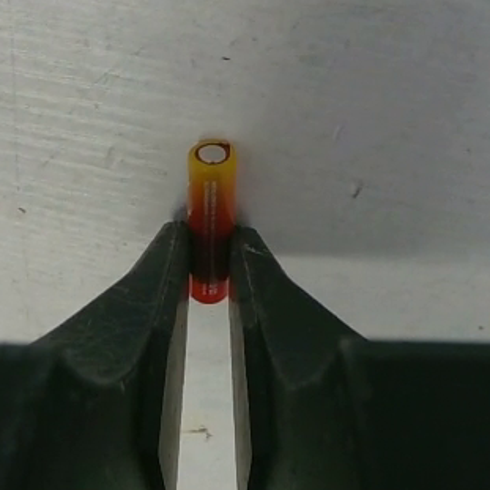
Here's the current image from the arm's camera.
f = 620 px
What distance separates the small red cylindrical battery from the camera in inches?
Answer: Approx. 5.2 inches.
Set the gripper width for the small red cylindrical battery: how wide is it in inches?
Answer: Approx. 0.4 inches.
